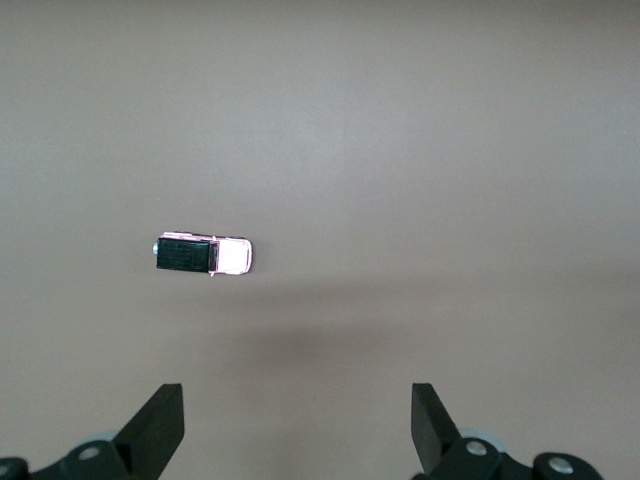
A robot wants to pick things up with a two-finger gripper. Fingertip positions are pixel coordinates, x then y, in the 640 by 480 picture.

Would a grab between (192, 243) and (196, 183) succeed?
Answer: No

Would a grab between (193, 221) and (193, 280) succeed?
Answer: Yes

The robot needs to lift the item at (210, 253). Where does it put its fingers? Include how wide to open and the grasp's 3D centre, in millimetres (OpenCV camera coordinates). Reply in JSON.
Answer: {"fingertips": [[203, 275], [206, 229]], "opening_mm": 68, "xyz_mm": [-169, 12, 555]}

